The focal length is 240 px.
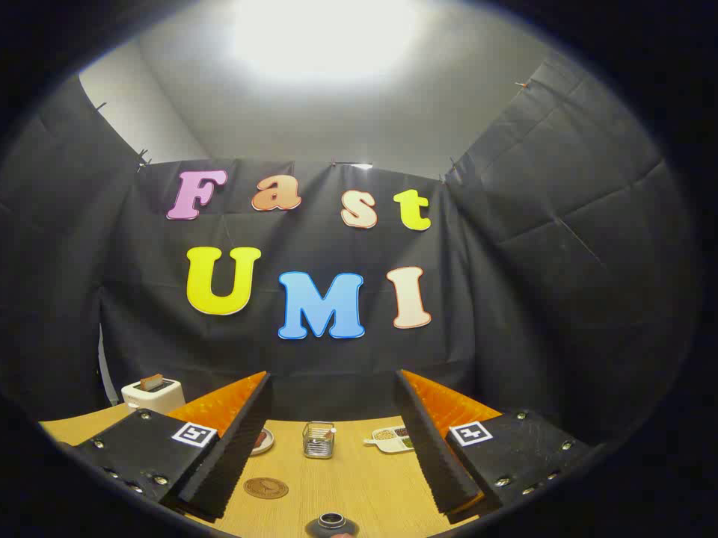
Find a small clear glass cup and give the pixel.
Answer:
(318, 439)

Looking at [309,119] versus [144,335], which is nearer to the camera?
[144,335]

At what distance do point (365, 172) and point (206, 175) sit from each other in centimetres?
87.3

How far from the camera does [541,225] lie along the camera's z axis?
0.659 m

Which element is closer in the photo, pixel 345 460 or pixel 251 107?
pixel 345 460

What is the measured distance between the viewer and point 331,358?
853mm

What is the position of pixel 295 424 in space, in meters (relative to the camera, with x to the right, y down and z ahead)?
(-0.194, 0.572, 0.613)

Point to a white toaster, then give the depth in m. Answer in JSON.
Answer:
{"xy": [153, 392], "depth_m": 0.400}

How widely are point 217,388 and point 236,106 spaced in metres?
3.027

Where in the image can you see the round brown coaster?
(265,488)

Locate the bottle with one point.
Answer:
(331, 521)

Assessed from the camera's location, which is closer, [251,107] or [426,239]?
[426,239]

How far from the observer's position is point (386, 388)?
0.819 m

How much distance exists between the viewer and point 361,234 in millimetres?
1073

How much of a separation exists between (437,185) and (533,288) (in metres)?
0.874

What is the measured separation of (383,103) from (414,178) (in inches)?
57.42

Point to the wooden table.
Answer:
(369, 486)

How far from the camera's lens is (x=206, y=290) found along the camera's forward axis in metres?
0.851

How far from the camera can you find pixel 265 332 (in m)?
0.848

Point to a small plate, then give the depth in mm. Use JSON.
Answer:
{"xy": [265, 442], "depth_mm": 468}

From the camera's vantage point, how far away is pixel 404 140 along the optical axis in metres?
2.297

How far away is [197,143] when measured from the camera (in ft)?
7.555

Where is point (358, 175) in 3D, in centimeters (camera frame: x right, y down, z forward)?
(0.6, -56.5, 121.2)
